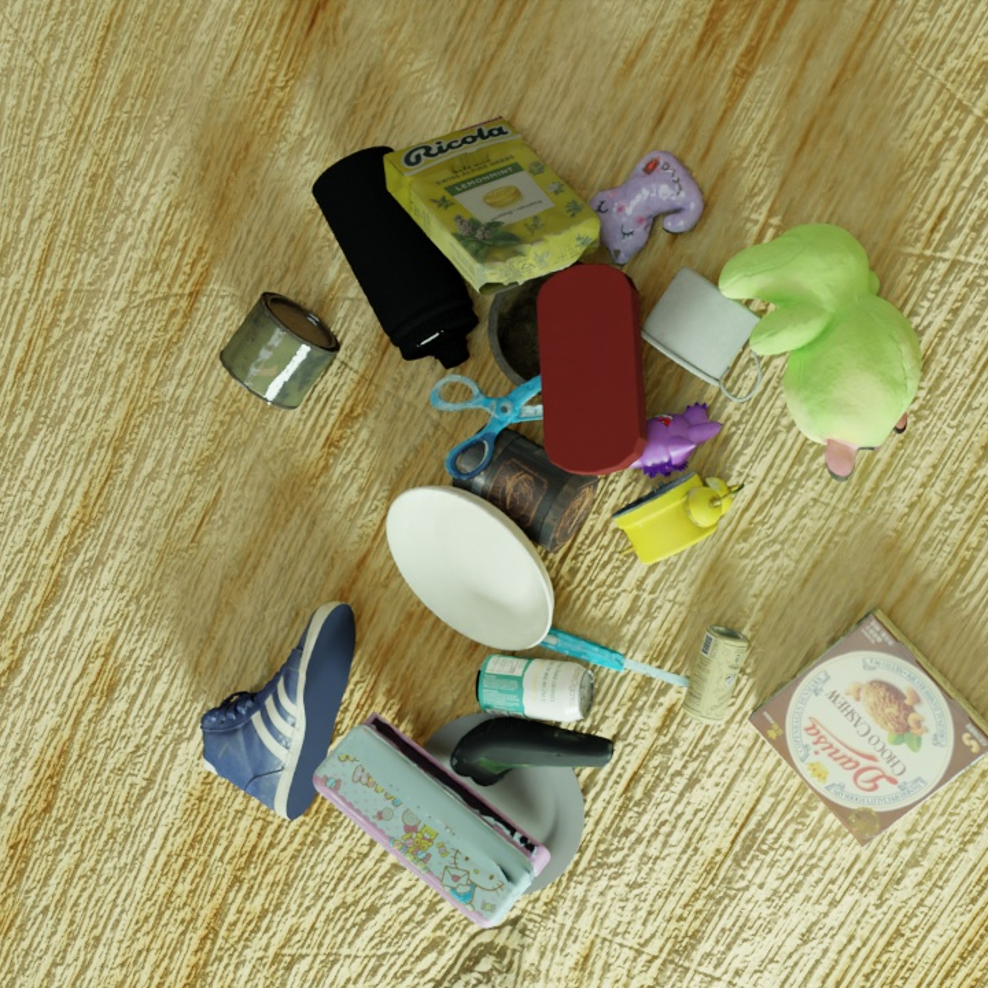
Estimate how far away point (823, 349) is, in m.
0.944
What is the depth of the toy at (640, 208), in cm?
109.1
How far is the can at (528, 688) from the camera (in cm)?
115.5
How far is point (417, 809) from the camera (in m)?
1.106
